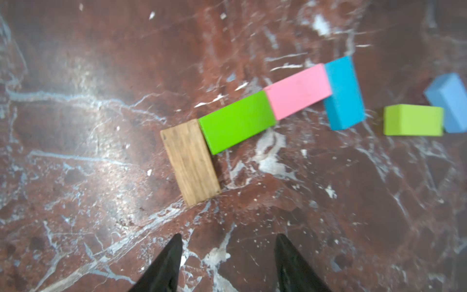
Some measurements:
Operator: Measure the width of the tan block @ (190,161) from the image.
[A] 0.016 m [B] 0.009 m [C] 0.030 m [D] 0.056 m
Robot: C
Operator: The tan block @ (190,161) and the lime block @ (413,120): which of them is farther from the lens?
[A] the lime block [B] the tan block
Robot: A
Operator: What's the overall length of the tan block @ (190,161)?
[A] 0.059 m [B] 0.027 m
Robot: A
